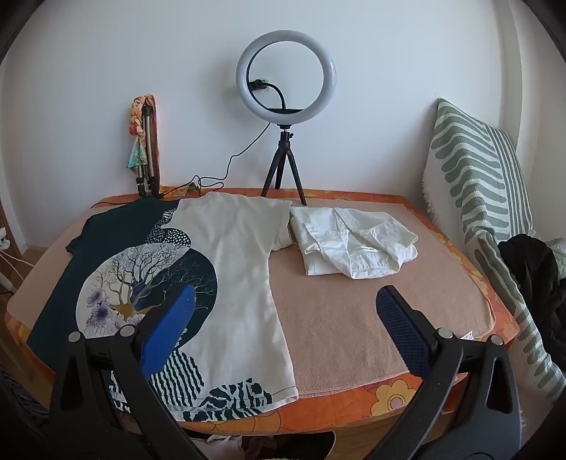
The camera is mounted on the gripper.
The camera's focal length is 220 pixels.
### From where this photo was taken, how far away is the spot at (173,207)? Reply in plain English.
It's roughly 55.6 cm from the lens.

### I want to know how far the spot at (285,370) is from the camera. Reply in plain English.
Depth: 22.8 cm.

### What's the length of the vector from the spot at (275,312) to the spot at (172,156)? Reply in plain English.
Somewhere around 58.6 cm.

### What is the depth value of the spot at (275,312)? Reply in plain English.
30.6 cm from the camera.

### The spot at (221,310) and the spot at (100,187): which one is nearer to the camera? Reply in plain English.
The spot at (221,310) is closer.

